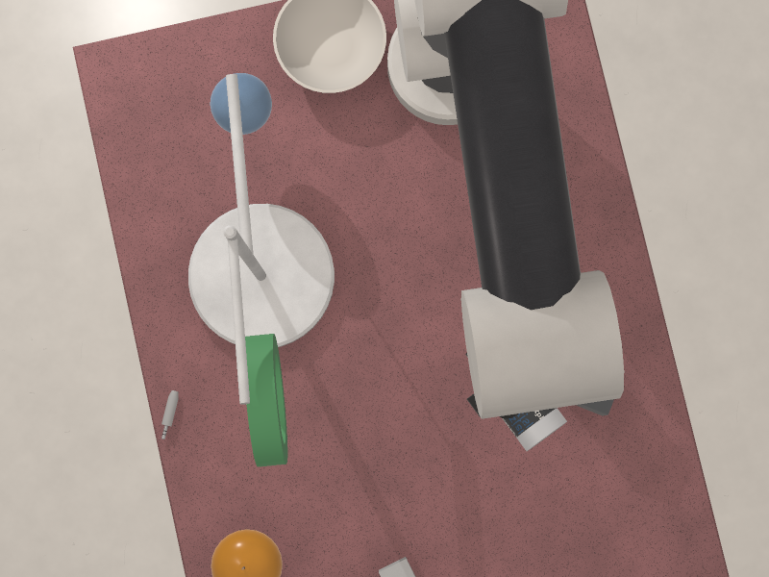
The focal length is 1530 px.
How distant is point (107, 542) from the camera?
7.188 feet

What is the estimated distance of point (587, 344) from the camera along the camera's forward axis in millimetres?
1066

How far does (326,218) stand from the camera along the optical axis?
1556mm

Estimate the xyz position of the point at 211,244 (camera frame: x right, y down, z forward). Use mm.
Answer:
(-174, -44, 1540)

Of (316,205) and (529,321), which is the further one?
(316,205)

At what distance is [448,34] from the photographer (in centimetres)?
108.5

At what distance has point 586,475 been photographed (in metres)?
1.530

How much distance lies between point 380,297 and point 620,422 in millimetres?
272

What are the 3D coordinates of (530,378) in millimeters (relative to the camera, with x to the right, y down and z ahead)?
(102, 63, 1070)

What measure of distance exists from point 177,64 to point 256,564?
1.688ft

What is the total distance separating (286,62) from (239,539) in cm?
47.8

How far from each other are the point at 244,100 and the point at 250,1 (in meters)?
0.854

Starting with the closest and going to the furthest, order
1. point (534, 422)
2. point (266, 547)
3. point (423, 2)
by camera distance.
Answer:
point (423, 2) → point (534, 422) → point (266, 547)

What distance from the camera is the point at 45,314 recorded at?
2225mm

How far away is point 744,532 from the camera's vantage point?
219.3 centimetres

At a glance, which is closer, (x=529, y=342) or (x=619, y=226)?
(x=529, y=342)

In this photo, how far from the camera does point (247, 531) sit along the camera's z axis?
1.484m
